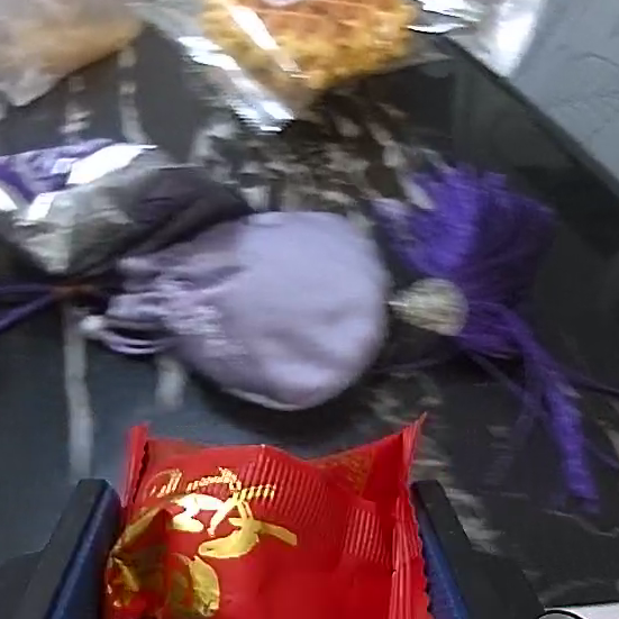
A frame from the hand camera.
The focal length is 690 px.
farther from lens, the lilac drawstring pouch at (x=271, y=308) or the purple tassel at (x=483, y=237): The purple tassel
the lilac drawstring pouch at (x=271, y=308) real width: 7 cm
